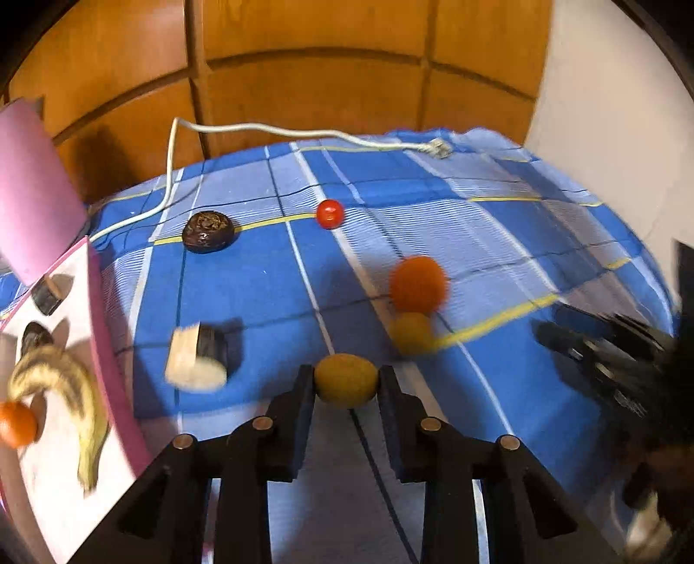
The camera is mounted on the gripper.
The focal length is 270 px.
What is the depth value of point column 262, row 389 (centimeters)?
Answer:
13.2 centimeters.
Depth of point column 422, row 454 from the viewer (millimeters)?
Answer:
63 millimeters.
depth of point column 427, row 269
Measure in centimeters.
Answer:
15.0 centimeters.
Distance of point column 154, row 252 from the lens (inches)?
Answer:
7.5 inches.
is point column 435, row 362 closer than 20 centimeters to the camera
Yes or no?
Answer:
Yes.
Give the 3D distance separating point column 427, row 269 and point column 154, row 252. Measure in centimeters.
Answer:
22.2 centimeters.
